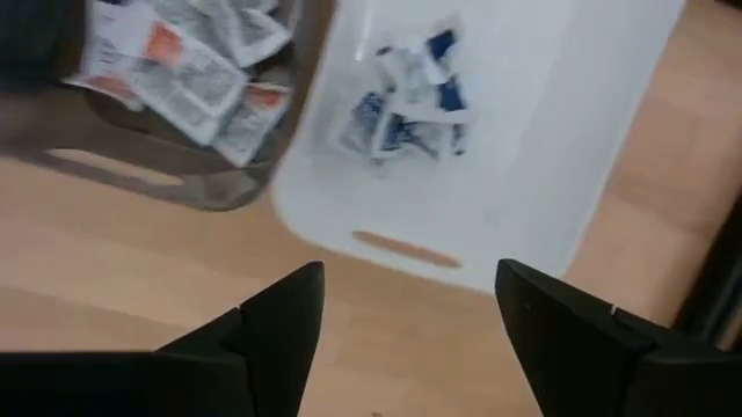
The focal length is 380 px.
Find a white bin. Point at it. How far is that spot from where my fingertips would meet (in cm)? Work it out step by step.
Where the fingertips would meet: at (408, 274), depth ≈ 10.9 cm
White bin: at (557, 174), depth ≈ 24.3 cm
Forward = object depth - fingertip depth = 24.3 - 10.9 = 13.4 cm
Right of the fingertips ≈ 11.0 cm
Down from the fingertips ≈ -4.2 cm
Distance = sqrt(forward^2 + right^2 + down^2) = sqrt(13.4^2 + 11.0^2 + (-4.2)^2) = 17.8 cm
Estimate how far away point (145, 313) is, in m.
0.248
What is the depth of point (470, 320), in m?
0.267
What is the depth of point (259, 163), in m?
0.231
